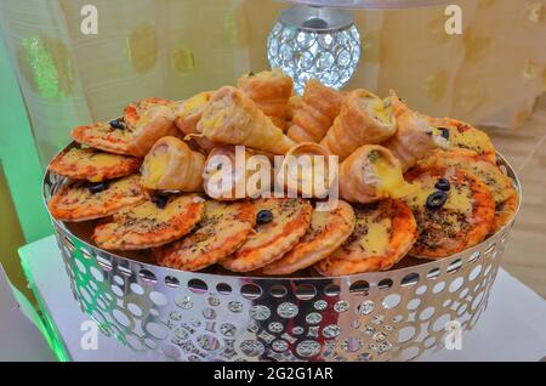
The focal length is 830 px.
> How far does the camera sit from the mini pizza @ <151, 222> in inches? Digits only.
25.3
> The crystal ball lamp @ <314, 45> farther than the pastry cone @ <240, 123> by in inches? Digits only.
11.2
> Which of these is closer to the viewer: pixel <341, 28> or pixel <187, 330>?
pixel <187, 330>
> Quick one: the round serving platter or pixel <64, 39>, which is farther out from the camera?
pixel <64, 39>
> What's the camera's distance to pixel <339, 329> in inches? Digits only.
24.6
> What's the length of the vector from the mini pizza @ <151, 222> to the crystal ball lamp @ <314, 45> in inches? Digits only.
14.3
